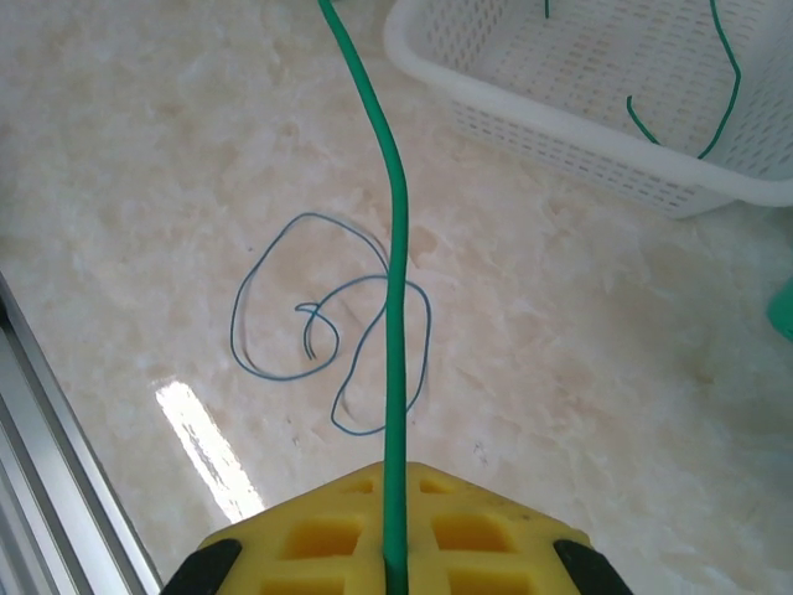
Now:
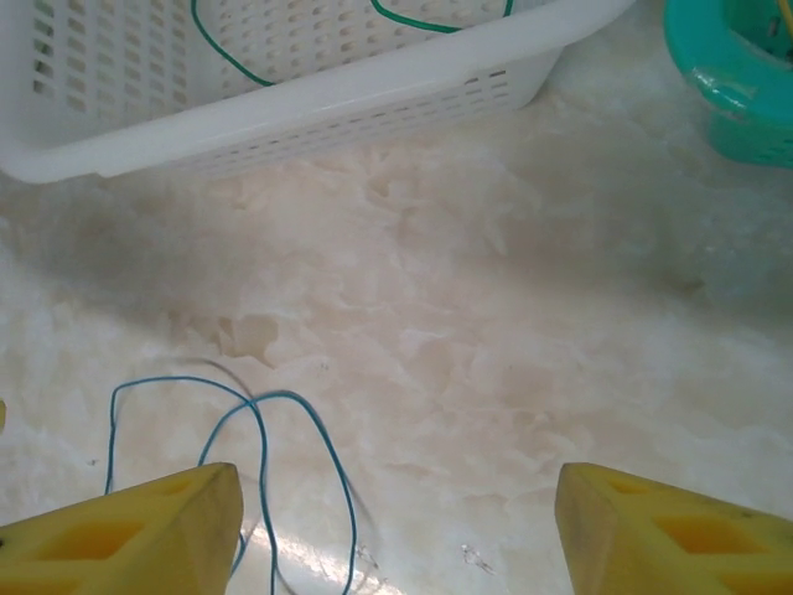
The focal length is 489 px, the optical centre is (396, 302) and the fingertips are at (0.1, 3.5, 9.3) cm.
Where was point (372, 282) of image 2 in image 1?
[515, 258]
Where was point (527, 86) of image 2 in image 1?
[691, 209]
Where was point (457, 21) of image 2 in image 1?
[664, 143]
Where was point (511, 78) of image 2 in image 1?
[691, 199]
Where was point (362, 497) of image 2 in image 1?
[429, 378]
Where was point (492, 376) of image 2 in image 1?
[557, 357]
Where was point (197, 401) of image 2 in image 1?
[351, 255]
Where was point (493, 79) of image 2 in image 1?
[683, 193]
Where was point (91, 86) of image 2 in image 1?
[439, 31]
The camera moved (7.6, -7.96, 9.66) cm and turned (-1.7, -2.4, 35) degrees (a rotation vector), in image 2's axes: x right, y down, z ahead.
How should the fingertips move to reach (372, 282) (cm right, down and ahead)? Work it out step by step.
Match in image 1: (515, 258)
Lens distortion: small
Corrected for the turn = (515, 258) rotated by (1.7, 2.4, -35) degrees = (484, 176)
Shift in x = 484 - 372 = 112 px
Pixels from centre = 484 - 396 = 88 px
Depth = (focal length * move right - pixels from centre * move ahead) / shift = (489 * 7.6 - 88 * 9.66) / 112 = (3716.4 - 850.08) / 112 = 2866.32 / 112 = 25.6 cm
Right of the camera = (x - centre x) * depth / focal length = (372 - 396) * 25.6 / 489 = -1.3 cm
Down from the camera = (y - centre y) * depth / focal length = (282 - 302) * 25.6 / 489 = -1.0 cm
From the fingertips = (right, down, depth) - fingertips = (-1.3, -1.0, 25.6) - (0.1, 3.5, 9.3) = (-1.4, -4.5, 16.3) cm
Would the fingertips close on that exact spot? no
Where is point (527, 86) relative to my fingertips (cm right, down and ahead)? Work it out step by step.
Match in image 1: (691, 209)
Lens distortion: small
Corrected for the turn = (691, 209) rotated by (1.7, 2.4, -35) degrees = (606, 28)
Shift in x = 606 - 527 = 79 px
Pixels from centre = 606 - 396 = 210 px
Depth = (focal length * move right - pixels from centre * move ahead) / shift = (489 * 7.6 - 210 * 9.66) / 79 = (3716.4 - 2028.6) / 79 = 1687.8 / 79 = 21.4 cm
Right of the camera ≈ 5.8 cm
Down from the camera ≈ -9.6 cm
From the fingertips = (right, down, depth) - fingertips = (5.8, -9.6, 21.4) - (0.1, 3.5, 9.3) = (5.7, -13.1, 12.1) cm
Would the fingertips close on that exact spot? no
